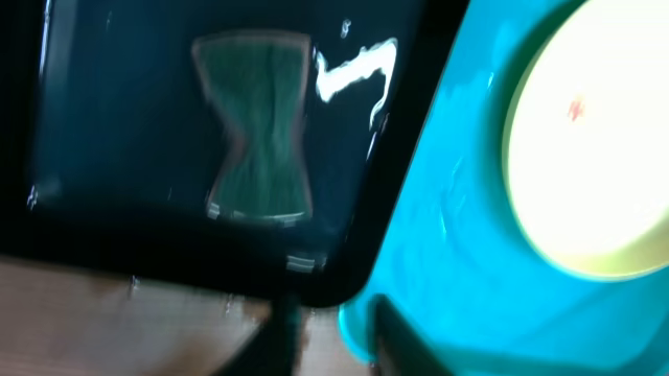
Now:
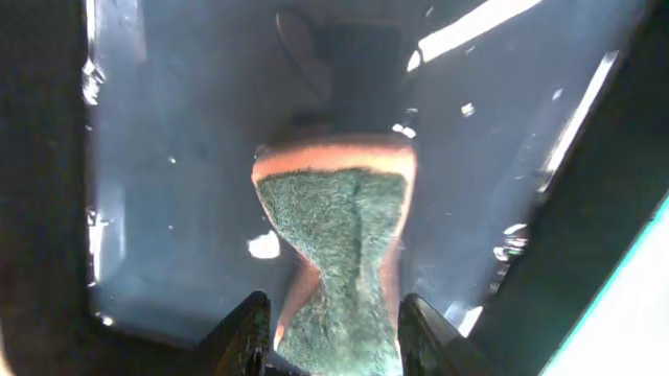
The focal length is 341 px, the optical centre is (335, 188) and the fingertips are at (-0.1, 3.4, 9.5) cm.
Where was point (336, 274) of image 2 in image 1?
[257, 121]
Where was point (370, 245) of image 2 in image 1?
[281, 101]
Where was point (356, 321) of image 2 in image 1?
[274, 167]
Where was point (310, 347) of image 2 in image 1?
[239, 190]
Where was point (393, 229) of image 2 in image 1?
[297, 89]
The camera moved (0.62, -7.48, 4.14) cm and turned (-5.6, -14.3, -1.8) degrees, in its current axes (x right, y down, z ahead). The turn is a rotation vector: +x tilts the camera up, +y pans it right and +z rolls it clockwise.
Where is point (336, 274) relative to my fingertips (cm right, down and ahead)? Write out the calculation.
Match in image 1: (257, 121)
Lens distortion: small
Corrected for the turn = (257, 121) rotated by (5.6, 14.3, 1.8) degrees = (345, 86)
Disparity in y = 86 − 274 = -188 px
Pixels from centre = 86 − 188 = -102 px
Depth = (focal length × move down − pixels from centre × move ahead) / disparity = (341 × (-7.48) − (-102) × 4.14) / (-188) = (-2550.68 − (-422.28)) / (-188) = -2128.4 / (-188) = 11.3 cm
Right of the camera = (x − centre x) × depth / focal length = (336 − 335) × 11.3 / 341 = 0.0 cm
Down from the camera = (y − centre y) × depth / focal length = (274 − 188) × 11.3 / 341 = 2.8 cm
From the fingertips = (right, down, depth) − fingertips = (0.0, 2.8, 11.3) − (-0.1, 3.4, 9.5) = (0.1, -0.6, 1.8) cm
Between the fingers? no
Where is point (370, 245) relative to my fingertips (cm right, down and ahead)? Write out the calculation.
Match in image 1: (281, 101)
Lens distortion: small
Corrected for the turn = (281, 101) rotated by (5.6, 14.3, 1.8) degrees = (370, 65)
Disparity in y = 65 − 245 = -180 px
Pixels from centre = 65 − 188 = -123 px
Depth = (focal length × move down − pixels from centre × move ahead) / disparity = (341 × (-7.48) − (-123) × 4.14) / (-180) = (-2550.68 − (-509.22)) / (-180) = -2041.46 / (-180) = 11.3 cm
Right of the camera = (x − centre x) × depth / focal length = (370 − 335) × 11.3 / 341 = 1.2 cm
Down from the camera = (y − centre y) × depth / focal length = (245 − 188) × 11.3 / 341 = 1.9 cm
From the fingertips = (right, down, depth) − fingertips = (1.2, 1.9, 11.3) − (-0.1, 3.4, 9.5) = (1.3, -1.5, 1.8) cm
Between the fingers? no
